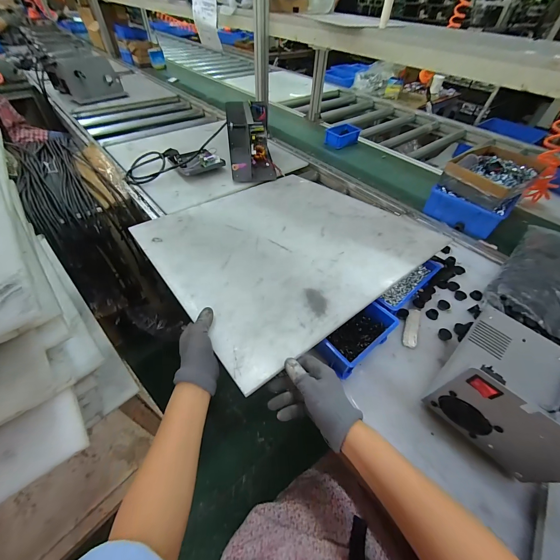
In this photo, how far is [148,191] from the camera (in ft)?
2.873

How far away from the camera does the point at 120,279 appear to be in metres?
0.979

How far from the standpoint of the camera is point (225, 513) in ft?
3.009

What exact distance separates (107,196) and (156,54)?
1.799 meters

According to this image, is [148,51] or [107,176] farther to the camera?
[148,51]

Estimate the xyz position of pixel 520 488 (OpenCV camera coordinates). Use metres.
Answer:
(0.353, 0.306, 0.385)

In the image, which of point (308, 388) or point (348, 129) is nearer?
point (308, 388)

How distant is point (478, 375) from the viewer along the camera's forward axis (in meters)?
0.323

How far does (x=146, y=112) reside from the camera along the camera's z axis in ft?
4.905

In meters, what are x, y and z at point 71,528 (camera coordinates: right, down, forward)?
(-0.622, 0.742, 0.782)

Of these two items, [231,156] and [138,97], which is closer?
[231,156]

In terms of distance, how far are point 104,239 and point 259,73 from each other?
85.5cm

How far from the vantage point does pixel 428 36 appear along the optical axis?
0.641m

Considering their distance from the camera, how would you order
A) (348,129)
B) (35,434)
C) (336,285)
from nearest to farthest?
1. (35,434)
2. (336,285)
3. (348,129)

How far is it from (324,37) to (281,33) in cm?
21.7

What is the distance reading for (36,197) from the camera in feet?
2.595

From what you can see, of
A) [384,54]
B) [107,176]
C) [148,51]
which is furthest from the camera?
[148,51]

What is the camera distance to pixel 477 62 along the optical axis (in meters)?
0.585

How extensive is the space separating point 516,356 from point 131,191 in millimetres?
1102

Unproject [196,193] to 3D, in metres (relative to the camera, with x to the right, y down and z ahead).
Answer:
(-0.278, -0.289, 0.872)

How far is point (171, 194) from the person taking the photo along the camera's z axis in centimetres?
86.5

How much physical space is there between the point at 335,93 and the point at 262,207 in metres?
1.498

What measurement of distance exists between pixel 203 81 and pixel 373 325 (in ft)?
7.024
